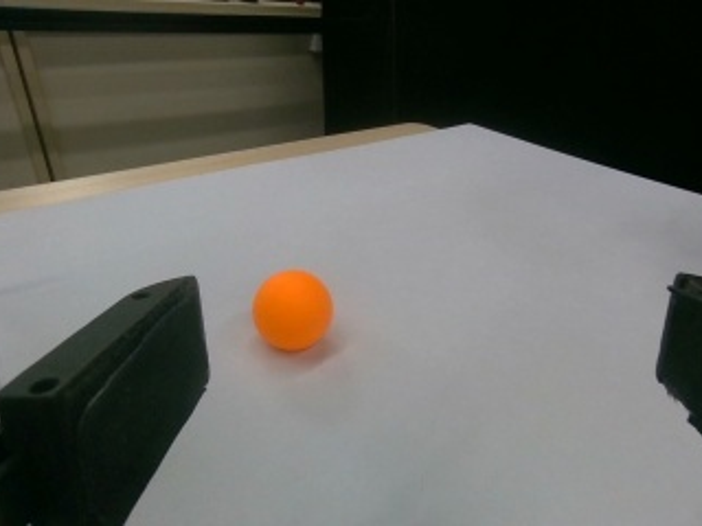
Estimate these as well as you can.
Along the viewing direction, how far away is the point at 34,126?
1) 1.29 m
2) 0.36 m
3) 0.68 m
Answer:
1
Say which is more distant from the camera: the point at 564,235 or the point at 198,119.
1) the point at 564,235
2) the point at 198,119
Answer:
2
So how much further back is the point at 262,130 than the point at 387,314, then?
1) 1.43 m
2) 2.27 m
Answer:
1
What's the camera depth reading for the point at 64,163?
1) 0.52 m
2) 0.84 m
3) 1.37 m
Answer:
3
